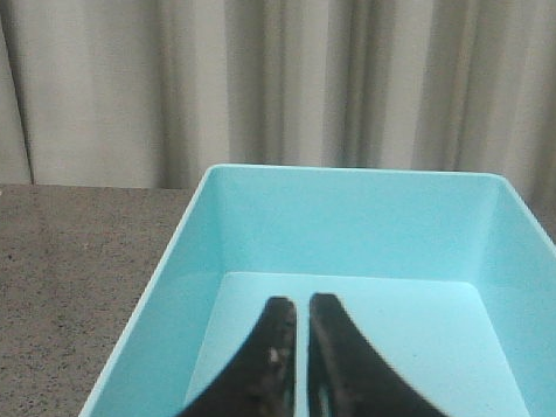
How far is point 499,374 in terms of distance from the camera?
39.3 centimetres

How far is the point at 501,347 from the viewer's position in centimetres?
41.7

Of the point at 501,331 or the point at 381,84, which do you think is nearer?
the point at 501,331

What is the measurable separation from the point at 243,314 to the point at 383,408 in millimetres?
389

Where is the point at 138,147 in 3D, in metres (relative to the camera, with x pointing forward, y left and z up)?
(0.650, 0.156, 0.068)

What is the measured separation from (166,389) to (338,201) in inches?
8.15

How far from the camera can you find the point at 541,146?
0.63m

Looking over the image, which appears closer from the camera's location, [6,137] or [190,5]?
[190,5]

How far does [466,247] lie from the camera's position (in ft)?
1.57

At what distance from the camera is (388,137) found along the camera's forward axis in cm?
64.5

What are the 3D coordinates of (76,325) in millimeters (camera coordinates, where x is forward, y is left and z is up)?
(451, 154, -89)

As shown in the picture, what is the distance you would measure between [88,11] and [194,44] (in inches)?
4.20

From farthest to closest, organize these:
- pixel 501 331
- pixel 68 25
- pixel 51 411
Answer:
pixel 68 25, pixel 501 331, pixel 51 411

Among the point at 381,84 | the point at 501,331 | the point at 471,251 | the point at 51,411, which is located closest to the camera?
the point at 51,411

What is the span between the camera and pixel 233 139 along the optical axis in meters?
0.64

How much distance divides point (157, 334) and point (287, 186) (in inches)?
7.40

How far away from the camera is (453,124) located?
0.66m

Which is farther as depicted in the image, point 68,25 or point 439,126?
point 439,126

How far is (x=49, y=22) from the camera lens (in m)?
0.59

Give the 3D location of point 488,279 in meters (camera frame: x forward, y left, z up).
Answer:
(0.454, -0.168, -0.057)

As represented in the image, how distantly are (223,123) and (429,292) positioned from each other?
0.953 feet

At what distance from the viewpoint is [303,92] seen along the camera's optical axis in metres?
0.63

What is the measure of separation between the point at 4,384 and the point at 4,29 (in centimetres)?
38.3
